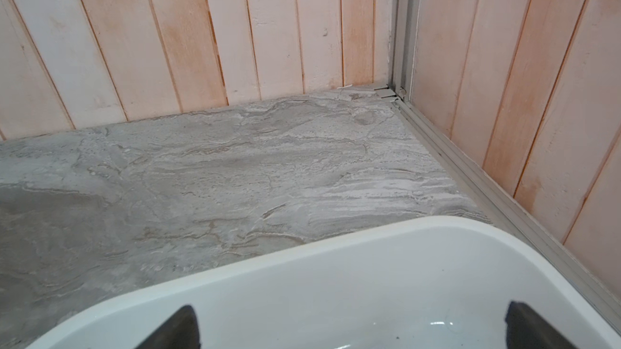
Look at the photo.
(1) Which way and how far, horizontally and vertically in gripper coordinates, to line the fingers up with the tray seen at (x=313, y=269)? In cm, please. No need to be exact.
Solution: 3 centimeters left, then 5 centimeters down
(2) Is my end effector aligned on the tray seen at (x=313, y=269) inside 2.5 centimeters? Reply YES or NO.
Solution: NO
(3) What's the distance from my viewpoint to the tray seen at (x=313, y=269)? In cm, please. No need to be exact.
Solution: 17 centimeters
